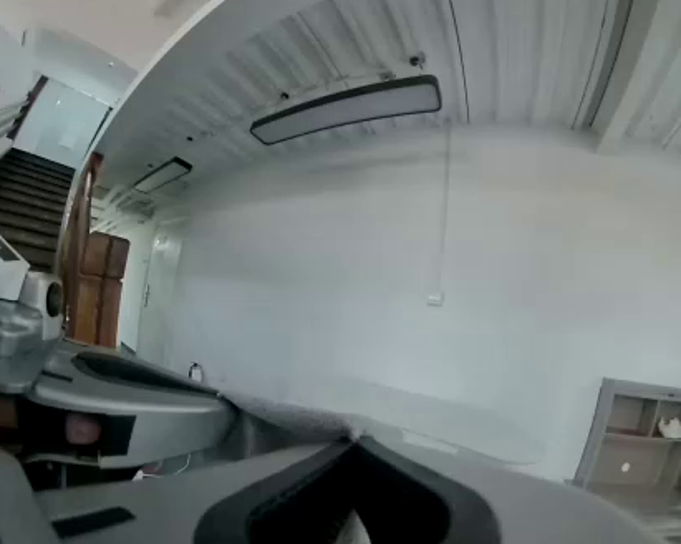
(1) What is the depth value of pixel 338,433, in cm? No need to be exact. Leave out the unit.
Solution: 10
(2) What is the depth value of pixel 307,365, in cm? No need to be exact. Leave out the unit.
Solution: 163
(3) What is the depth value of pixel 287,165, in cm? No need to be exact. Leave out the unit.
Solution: 213
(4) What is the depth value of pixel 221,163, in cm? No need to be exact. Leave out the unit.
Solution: 245
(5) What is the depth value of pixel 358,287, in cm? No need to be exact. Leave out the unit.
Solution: 158
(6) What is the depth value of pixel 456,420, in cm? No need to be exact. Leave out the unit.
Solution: 96
